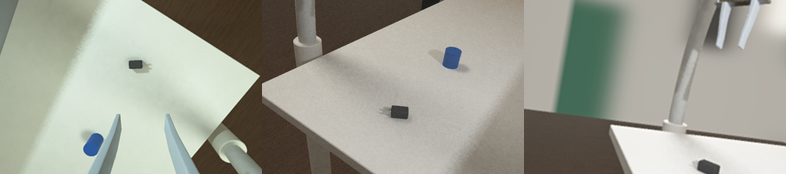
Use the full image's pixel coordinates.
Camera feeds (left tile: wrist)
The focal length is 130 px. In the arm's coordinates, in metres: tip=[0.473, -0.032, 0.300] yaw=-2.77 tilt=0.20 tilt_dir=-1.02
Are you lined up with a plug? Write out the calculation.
Plug: pixel (136, 64)
Going straight down, the gripper lands at: (145, 77)
Error right in the image ≈ -0.028 m
Error up in the image ≈ 0.044 m
Image right, in the arm's axes = (cos(yaw), sin(yaw)) = (cos(-2.77), sin(-2.77)) = (-0.932, -0.363)
Image up, in the arm's axes = (-sin(yaw), cos(yaw)) = (0.363, -0.932)
Move = error right × image right + error up × image up = -0.028 × (-0.932, -0.363) + 0.044 × (0.363, -0.932) = (0.042, -0.031) m
New position = tip + move = (0.473, -0.032) + (0.042, -0.031) = (0.515, -0.063) m
Length of the move = √(0.042² + (-0.031)²) = 0.052 m
Lined up (within 0.02 m)? 0.052 ≥ 0.02, so no
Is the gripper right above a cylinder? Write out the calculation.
Cylinder: pixel (93, 145)
Going straight down, the gripper lands at: (145, 77)
Error right in the image ≈ -0.170 m
Error up in the image ≈ -0.213 m
Image right, in the arm's axes = (cos(yaw), sin(yaw)) = (cos(-2.77), sin(-2.77)) = (-0.932, -0.363)
Image up, in the arm's axes = (-sin(yaw), cos(yaw)) = (0.363, -0.932)
Move = error right × image right + error up × image up = -0.170 × (-0.932, -0.363) + (-0.213) × (0.363, -0.932) = (0.081, 0.260) m
New position = tip + move = (0.473, -0.032) + (0.081, 0.260) = (0.554, 0.228) m
Length of the move = √(0.081² + 0.260²) = 0.272 m
Lined up (within 0.02 m)? 0.272 ≥ 0.02, so no
